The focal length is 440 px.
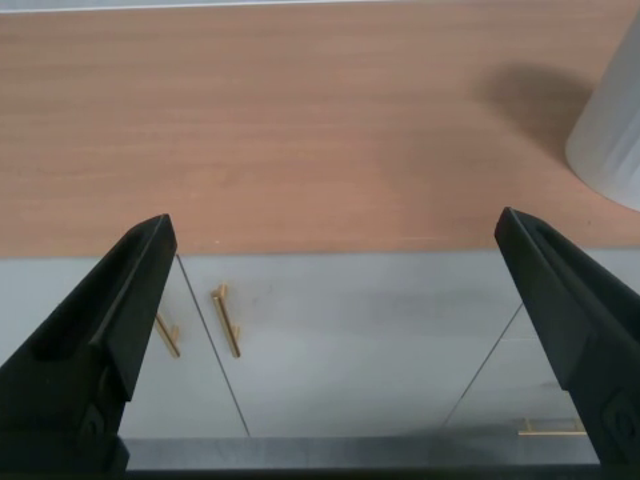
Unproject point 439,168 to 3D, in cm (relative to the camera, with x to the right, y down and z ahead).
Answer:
(13.8, -8.2, 50.5)

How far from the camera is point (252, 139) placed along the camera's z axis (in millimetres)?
536

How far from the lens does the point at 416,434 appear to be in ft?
3.486

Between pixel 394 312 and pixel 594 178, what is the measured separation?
273 mm

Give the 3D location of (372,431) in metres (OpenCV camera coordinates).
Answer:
(0.127, 0.460, 1.031)

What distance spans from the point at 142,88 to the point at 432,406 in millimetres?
791

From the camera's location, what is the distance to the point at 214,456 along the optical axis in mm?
1074

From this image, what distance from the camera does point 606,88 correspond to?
449 millimetres

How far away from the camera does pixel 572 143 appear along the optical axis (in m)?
0.505

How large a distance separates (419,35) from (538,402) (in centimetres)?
74.9

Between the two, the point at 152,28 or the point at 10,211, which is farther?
the point at 152,28

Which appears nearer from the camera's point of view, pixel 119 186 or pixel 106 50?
pixel 119 186

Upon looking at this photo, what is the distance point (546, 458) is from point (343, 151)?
3.207 feet

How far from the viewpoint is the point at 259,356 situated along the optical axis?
667 millimetres

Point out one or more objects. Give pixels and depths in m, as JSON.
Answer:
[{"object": "cabinet handles", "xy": [227, 320], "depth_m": 0.518}]

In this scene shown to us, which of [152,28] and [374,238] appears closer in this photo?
[374,238]

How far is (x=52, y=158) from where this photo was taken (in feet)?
1.672

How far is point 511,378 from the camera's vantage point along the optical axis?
2.540ft
